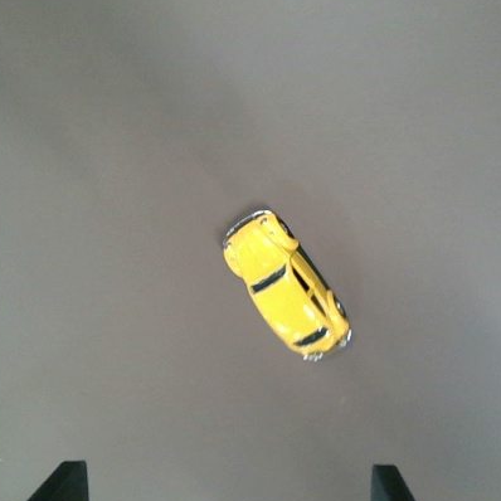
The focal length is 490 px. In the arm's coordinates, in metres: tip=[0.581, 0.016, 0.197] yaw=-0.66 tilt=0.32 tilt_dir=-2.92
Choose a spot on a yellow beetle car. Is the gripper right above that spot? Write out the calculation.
Yellow beetle car: at (292, 296)
Where the gripper would land: (298, 300)
Gap right in the picture ≈ -0.005 m
Gap up in the picture ≈ 0.003 m
Picture right, in the arm's axes = (cos(yaw), sin(yaw)) = (cos(-0.66), sin(-0.66)) = (0.790, -0.613)
Picture up, in the arm's axes = (-sin(yaw), cos(yaw)) = (0.613, 0.790)
Move = gap right × picture right + gap up × picture up = -0.005 × (0.790, -0.613) + 0.003 × (0.613, 0.790) = (-0.002, 0.005) m
Goal = tip + move = (0.581, 0.016) + (-0.002, 0.005) = (0.579, 0.021) m
Length of the move = √((-0.002)² + 0.005²) = 0.005 m
Lined up (within 0.02 m)? 0.005 < 0.02, so yes
